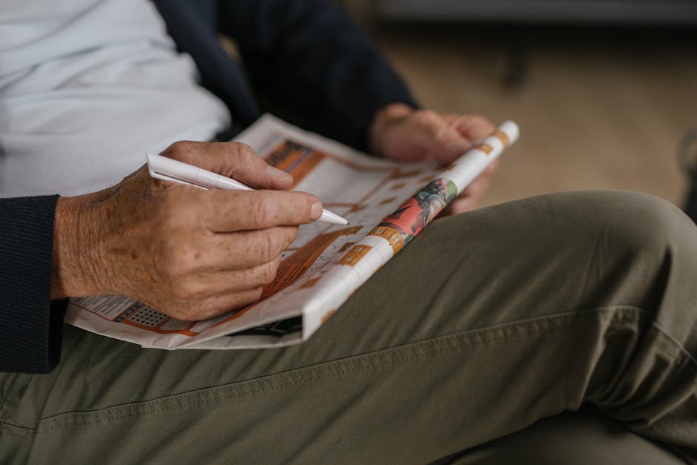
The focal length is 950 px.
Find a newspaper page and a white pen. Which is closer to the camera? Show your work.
Newspaper page: pixel (314, 248), depth ≈ 67.6 cm
White pen: pixel (209, 181), depth ≈ 60.1 cm
Depths: 60.1 < 67.6
Closer to the camera: white pen
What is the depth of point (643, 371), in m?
0.60
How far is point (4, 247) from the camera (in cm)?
60.0
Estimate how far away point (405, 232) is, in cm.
63.7
